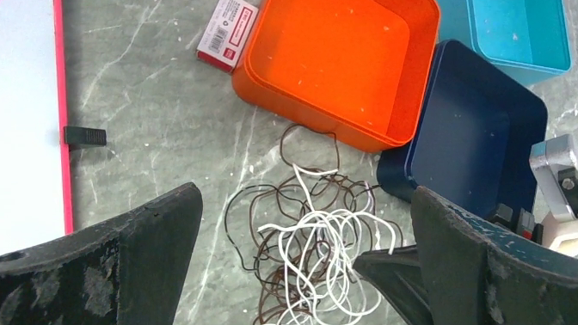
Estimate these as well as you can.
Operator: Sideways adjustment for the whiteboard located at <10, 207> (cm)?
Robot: 19.9 centimetres left
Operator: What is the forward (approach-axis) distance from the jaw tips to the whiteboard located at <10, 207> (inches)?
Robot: Approximately 1.5 inches
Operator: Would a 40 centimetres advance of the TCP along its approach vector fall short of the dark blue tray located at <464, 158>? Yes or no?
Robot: No
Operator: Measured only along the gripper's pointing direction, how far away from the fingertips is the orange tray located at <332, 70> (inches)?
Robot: Approximately 9.6 inches
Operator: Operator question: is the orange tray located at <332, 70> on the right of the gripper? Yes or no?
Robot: Yes
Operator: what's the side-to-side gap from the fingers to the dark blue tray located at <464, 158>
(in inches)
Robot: 7.4 inches right
